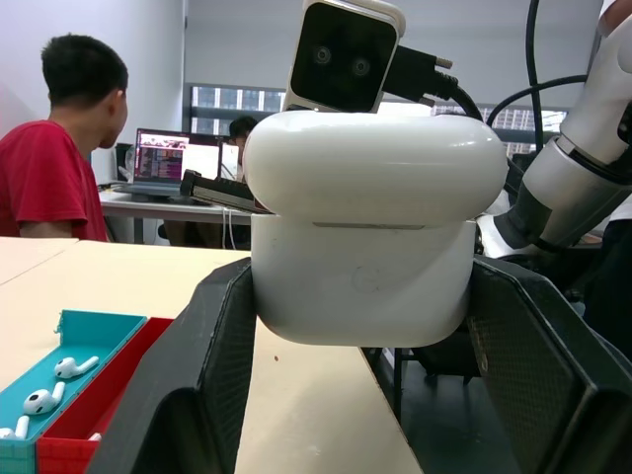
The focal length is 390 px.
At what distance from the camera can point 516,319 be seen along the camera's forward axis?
0.071m

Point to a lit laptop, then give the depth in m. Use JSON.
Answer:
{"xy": [162, 162], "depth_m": 1.358}

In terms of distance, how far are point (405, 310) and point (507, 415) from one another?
2.8cm

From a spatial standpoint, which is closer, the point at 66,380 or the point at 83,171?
the point at 66,380

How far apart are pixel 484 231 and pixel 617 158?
11.1 centimetres

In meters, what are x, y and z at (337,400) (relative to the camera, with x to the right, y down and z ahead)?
(0.018, 0.132, 0.317)

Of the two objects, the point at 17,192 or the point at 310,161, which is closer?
the point at 310,161

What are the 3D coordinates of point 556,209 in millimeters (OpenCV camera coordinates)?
(181, -22, 288)

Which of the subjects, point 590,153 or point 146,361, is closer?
point 146,361

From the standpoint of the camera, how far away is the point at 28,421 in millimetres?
245

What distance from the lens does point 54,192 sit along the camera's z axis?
87.8 cm

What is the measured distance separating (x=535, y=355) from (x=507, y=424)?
0.018 m

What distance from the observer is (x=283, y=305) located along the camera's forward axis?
0.292ft

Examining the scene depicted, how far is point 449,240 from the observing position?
0.083m

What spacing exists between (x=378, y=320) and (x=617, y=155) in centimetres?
25.5

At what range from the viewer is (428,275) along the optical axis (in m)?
0.085

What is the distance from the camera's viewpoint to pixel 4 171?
89.8 cm

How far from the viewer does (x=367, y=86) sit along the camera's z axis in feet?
0.587
